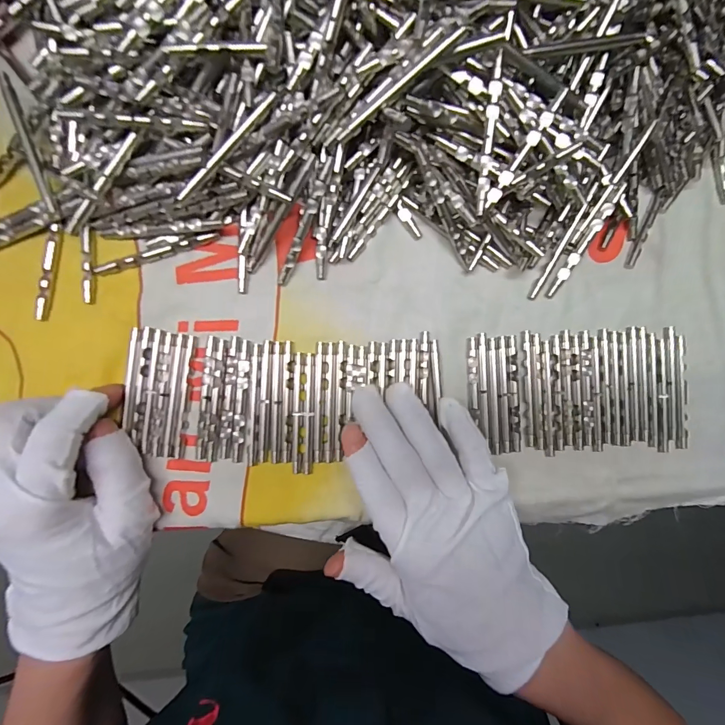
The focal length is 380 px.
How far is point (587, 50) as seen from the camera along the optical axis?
7.64 inches

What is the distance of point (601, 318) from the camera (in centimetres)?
22.7

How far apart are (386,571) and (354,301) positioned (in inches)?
5.90

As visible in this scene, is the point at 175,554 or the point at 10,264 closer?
the point at 10,264

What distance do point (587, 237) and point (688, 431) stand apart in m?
0.132

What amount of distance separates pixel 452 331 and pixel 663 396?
0.134 m

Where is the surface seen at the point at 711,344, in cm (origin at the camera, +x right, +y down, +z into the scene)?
(21.2, -1.0, 22.5)

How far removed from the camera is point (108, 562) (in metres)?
0.189

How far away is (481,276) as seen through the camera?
0.741 ft

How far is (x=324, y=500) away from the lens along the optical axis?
220 millimetres

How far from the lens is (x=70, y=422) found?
18.4 centimetres

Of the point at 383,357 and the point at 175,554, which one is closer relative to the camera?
the point at 383,357

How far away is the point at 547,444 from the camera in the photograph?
0.222 metres

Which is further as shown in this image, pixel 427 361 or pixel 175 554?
pixel 175 554

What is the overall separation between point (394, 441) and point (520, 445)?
0.079 m

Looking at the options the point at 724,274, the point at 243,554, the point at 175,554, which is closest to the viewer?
the point at 724,274

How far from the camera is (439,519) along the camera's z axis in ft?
0.622

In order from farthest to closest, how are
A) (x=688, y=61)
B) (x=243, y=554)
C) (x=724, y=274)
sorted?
(x=243, y=554), (x=724, y=274), (x=688, y=61)

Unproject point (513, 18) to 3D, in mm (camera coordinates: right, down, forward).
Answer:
(73, -164, 191)

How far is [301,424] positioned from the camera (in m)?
0.218

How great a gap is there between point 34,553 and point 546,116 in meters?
0.311

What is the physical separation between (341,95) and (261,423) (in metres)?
0.169

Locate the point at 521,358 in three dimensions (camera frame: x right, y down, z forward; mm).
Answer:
(94, -1, 223)
